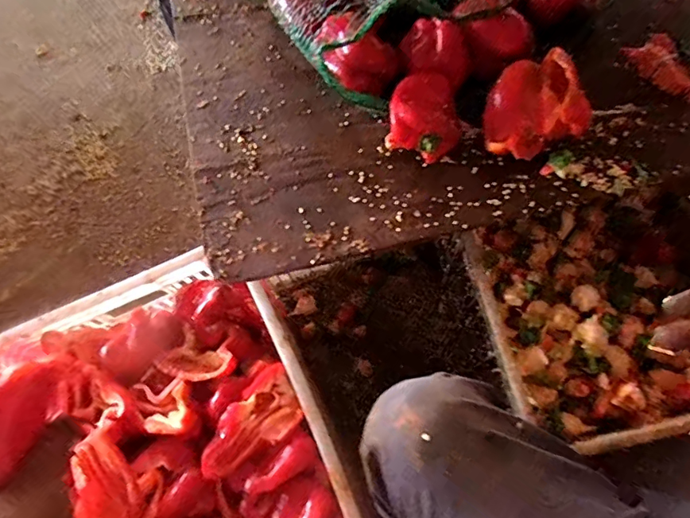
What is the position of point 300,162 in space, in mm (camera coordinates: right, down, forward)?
(-58, -125, 606)

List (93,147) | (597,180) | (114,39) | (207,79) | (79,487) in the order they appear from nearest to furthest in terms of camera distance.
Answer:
(79,487)
(597,180)
(207,79)
(93,147)
(114,39)

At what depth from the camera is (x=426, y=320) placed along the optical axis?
0.898 m

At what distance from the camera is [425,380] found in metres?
0.419

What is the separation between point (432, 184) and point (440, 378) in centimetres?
26.4

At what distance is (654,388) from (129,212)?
1.019 m

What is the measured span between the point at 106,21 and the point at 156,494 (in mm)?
1207

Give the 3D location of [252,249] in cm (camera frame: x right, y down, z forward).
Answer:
(-11.1, -1.2, 56.3)

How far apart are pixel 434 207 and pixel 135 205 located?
733 mm

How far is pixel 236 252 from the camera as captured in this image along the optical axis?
56.2cm

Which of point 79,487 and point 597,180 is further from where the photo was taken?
point 597,180

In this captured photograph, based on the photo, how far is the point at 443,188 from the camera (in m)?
0.582

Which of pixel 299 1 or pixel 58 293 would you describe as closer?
pixel 299 1

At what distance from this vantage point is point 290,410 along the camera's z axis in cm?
56.5

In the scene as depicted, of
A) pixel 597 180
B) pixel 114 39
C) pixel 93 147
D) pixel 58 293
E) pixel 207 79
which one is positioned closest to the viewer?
pixel 597 180

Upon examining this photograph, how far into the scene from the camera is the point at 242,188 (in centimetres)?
59.3

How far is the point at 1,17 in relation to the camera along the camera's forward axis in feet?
4.194

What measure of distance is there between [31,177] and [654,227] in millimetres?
1233

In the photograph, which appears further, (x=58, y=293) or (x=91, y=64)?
(x=91, y=64)

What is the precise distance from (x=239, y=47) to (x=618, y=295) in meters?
0.670

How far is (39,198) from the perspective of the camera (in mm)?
1042

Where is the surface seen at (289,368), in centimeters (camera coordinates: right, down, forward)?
(-6.8, 13.5, 57.8)

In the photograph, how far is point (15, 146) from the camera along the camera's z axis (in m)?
1.106
